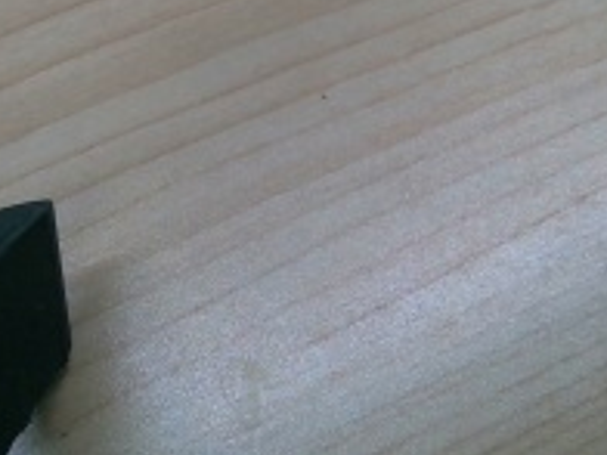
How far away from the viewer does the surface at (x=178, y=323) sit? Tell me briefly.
Looking through the camera, the surface at (x=178, y=323) is about 13.3 cm away.
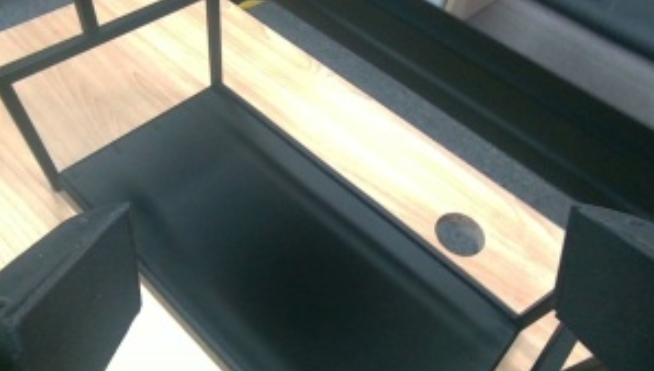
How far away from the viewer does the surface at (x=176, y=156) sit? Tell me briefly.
Looking through the camera, the surface at (x=176, y=156) is about 44.3 cm away.
